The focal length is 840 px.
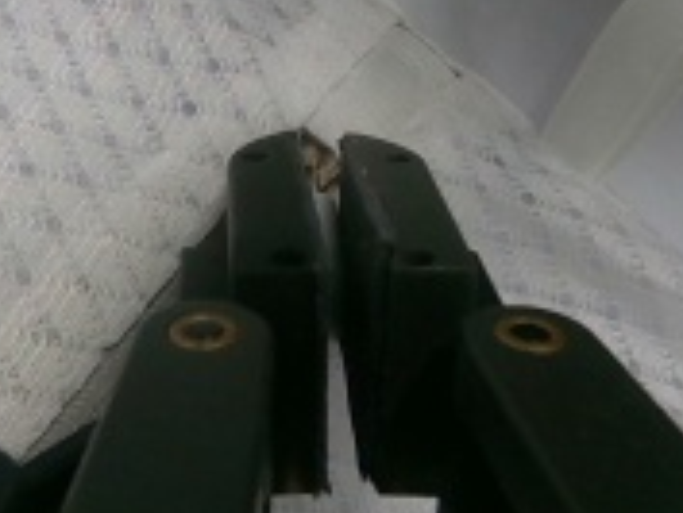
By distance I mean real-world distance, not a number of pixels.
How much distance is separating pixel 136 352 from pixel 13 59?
0.051m

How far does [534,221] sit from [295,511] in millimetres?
56

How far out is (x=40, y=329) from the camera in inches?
3.73

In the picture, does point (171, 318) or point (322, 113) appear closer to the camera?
point (171, 318)

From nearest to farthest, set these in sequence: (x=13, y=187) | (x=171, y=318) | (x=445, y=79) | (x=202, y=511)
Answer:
(x=202, y=511) < (x=171, y=318) < (x=13, y=187) < (x=445, y=79)

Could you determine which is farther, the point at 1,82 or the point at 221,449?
the point at 1,82

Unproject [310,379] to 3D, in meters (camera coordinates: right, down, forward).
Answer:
(-0.003, 0.012, 0.085)

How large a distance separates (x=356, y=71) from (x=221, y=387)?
0.070 metres

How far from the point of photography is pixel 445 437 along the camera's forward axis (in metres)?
0.084

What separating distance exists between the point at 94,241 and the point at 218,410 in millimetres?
44

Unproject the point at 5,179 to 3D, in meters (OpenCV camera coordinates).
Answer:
(-0.041, -0.009, 0.097)

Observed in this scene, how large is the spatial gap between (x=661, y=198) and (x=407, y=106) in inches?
2.20

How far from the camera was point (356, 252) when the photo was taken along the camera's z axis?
93 mm

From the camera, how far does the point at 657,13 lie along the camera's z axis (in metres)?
0.108

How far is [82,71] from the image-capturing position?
105 mm

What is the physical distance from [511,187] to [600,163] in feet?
0.043

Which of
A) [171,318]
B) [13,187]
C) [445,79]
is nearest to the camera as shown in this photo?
[171,318]

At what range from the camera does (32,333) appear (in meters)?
0.094

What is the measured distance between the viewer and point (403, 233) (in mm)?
84

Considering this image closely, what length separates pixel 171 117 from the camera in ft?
0.356

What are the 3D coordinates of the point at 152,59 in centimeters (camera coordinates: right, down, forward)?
(-2.6, -2.6, 11.0)

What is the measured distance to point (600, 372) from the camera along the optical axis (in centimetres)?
7.1

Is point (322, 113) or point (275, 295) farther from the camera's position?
point (322, 113)
